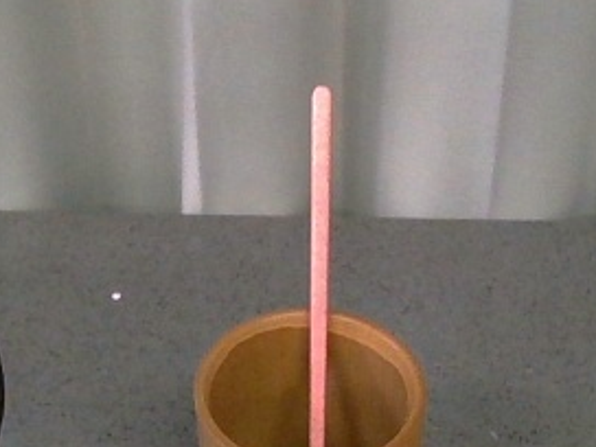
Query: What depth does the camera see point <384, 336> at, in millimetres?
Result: Estimated at 340 millimetres.
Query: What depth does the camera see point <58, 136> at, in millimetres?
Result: Estimated at 641 millimetres.
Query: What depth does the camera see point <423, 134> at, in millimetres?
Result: Estimated at 617 millimetres.
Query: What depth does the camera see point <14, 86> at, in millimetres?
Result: Estimated at 603 millimetres.
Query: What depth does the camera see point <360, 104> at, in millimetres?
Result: Estimated at 628 millimetres.
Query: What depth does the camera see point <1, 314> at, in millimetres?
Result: Estimated at 555 millimetres.
